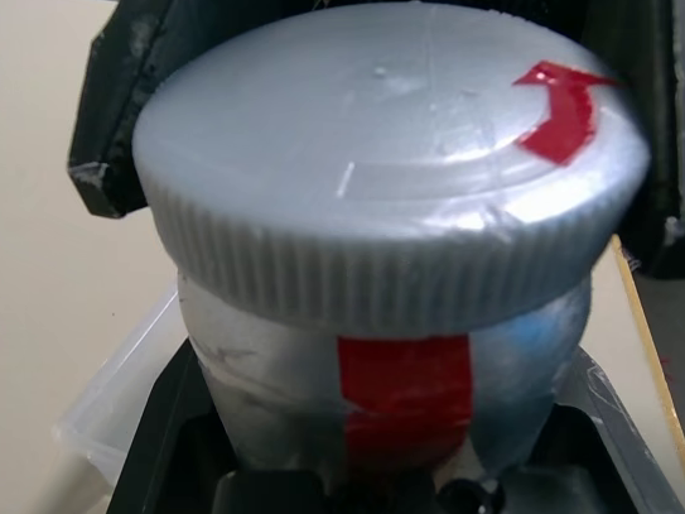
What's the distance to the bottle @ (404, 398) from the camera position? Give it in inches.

2.3 inches.

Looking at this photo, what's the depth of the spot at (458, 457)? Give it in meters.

0.066 meters.

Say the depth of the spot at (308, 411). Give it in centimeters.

6.3 centimeters.

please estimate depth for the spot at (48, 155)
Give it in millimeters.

376 millimeters.

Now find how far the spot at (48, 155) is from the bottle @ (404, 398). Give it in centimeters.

40.4 centimeters.

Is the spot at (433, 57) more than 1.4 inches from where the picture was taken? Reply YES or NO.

YES.

